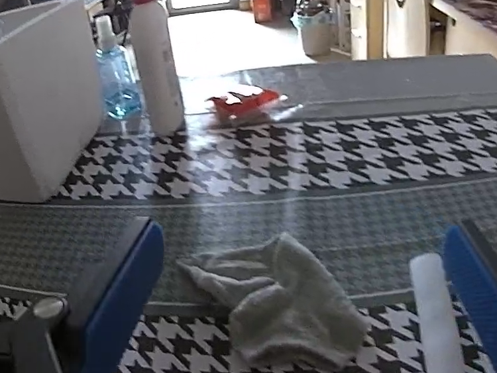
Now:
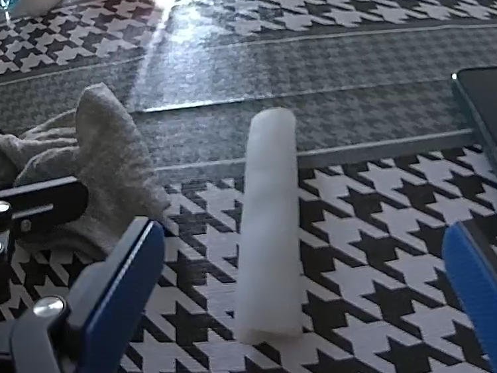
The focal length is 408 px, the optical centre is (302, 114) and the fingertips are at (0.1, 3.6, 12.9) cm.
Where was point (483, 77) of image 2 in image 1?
out of view
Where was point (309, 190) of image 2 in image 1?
[457, 309]
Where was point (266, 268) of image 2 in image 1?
[445, 363]
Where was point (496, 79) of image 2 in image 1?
out of view
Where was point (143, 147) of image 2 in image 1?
[337, 284]
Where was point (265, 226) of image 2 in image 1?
[440, 337]
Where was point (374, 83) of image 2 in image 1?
[484, 227]
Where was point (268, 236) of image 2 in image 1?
[443, 343]
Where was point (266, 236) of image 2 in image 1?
[442, 344]
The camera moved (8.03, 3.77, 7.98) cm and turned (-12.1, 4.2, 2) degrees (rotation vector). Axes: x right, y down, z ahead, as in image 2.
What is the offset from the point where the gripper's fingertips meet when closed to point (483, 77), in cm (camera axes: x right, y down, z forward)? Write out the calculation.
Same point in image 1: out of view, so can't triangulate
Depth by eye ≈ 20.3 cm
Right of the camera ≈ 9.7 cm
Down from the camera ≈ -2.0 cm
From the fingertips = (right, down, depth) − fingertips = (9.7, -2.0, 20.3) − (0.1, 3.6, 12.9) = (9.6, -5.6, 7.4) cm
If I closed now, would that point be between the fingertips? no
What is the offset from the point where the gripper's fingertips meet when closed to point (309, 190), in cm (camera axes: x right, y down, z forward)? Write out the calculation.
Same point in image 1: (457, 309)
Lens distortion: too large to triangulate
Depth by eye ≈ 17.1 cm
Right of the camera = (x − centre x) × depth ÷ focal length = (309 − 302) × 17.1 ÷ 408 = 0.3 cm
Down from the camera = (y − centre y) × depth ÷ focal length = (190 − 114) × 17.1 ÷ 408 = 3.2 cm
From the fingertips = (right, down, depth) − fingertips = (0.3, 3.2, 17.1) − (0.1, 3.6, 12.9) = (0.2, -0.4, 4.2) cm
If I closed now, would that point be between the fingertips? no
